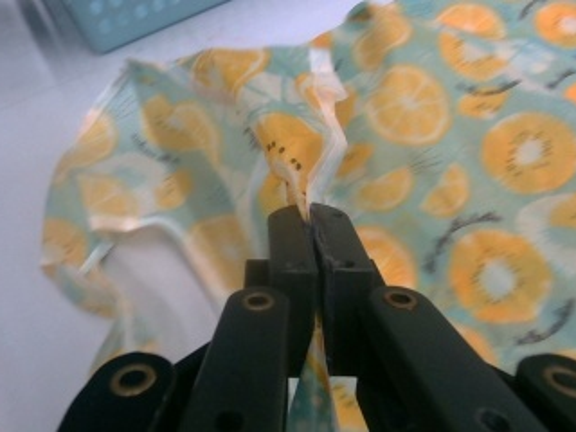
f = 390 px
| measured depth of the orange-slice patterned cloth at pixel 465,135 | 23.2cm. |
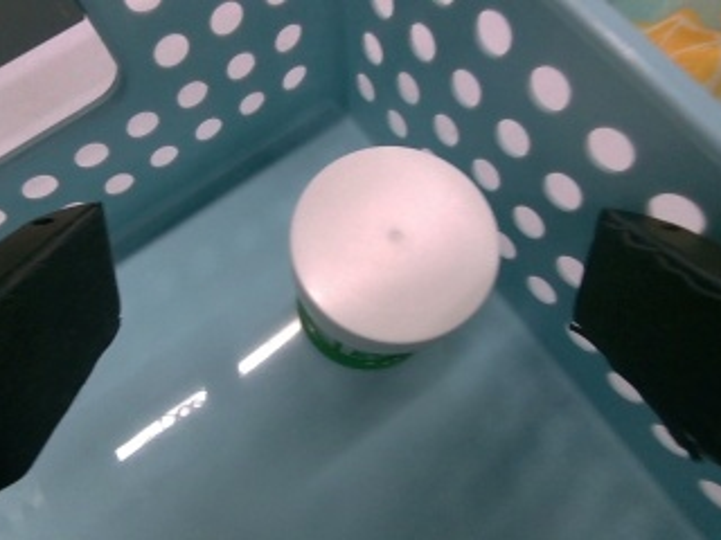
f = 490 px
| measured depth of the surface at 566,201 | 10.3cm. |
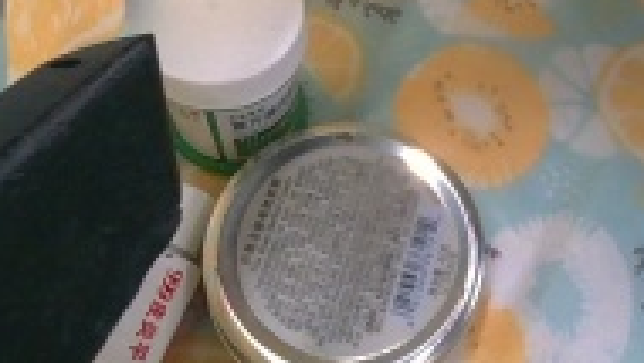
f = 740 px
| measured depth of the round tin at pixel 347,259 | 18.5cm. |
